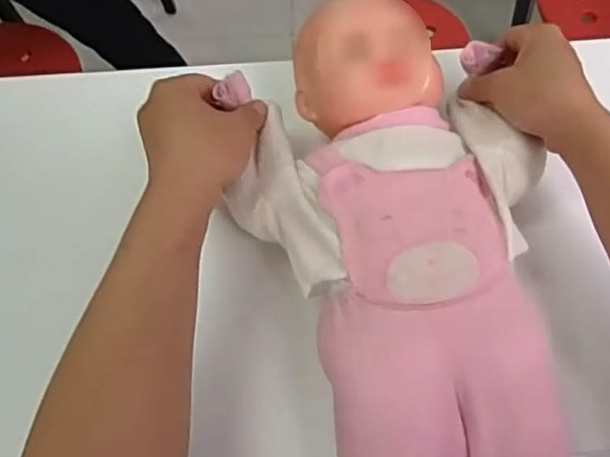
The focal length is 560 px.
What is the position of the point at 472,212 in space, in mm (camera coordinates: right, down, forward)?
(116, -11, 376)

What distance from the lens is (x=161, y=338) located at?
0.337m

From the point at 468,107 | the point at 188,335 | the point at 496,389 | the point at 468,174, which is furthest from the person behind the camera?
the point at 468,107

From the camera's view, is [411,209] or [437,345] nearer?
[437,345]

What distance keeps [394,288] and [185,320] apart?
0.130 metres

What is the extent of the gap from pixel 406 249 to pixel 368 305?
45 mm

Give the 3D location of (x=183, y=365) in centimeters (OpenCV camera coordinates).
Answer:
(-7.1, 8.4, 35.1)

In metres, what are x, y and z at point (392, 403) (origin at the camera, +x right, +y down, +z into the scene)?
(0.051, 0.103, 0.318)

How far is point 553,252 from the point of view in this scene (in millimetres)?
423

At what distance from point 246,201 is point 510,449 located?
10.18 inches

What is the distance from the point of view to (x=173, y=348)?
0.342 meters

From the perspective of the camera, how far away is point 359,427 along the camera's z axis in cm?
32.1

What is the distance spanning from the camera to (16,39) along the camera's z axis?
1180 mm

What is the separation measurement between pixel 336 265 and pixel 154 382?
5.14 inches

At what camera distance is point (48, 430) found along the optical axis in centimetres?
30.0

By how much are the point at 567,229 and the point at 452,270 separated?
0.459 ft

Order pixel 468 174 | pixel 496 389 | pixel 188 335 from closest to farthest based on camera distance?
1. pixel 496 389
2. pixel 188 335
3. pixel 468 174

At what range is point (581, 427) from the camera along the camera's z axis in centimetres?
36.3

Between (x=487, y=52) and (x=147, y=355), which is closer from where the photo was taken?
(x=147, y=355)

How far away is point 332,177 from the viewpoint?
406 millimetres

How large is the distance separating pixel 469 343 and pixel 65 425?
224mm

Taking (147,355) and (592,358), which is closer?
(147,355)

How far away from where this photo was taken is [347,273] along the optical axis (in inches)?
14.54
